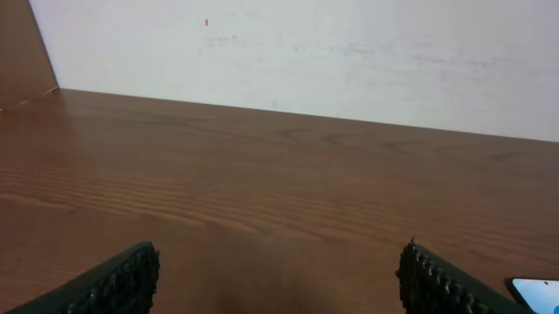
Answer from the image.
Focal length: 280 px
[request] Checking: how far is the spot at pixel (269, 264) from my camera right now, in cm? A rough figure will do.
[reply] About 28 cm.
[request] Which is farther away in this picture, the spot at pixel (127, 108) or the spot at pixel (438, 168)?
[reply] The spot at pixel (127, 108).
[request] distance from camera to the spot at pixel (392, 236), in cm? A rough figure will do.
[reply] About 33 cm.
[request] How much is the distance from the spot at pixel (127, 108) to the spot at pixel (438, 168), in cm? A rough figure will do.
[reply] About 59 cm.
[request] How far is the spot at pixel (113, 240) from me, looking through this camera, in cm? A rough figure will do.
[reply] About 29 cm.
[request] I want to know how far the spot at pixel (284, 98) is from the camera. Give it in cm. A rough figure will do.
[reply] About 60 cm.
